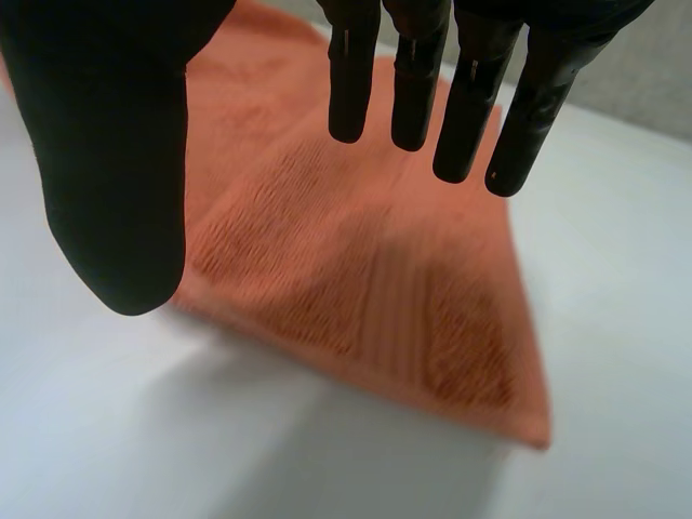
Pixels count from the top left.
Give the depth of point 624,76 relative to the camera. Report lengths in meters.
Approximately 0.581 m.

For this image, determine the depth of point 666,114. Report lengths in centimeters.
Looks like 57.3 cm.

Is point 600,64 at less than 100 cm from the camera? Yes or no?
yes

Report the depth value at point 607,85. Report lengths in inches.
Close to 23.5 in.

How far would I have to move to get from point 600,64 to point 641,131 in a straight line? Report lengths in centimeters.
Close to 11.4 cm.

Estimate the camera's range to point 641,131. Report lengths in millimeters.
The camera is 559 mm from point 641,131.

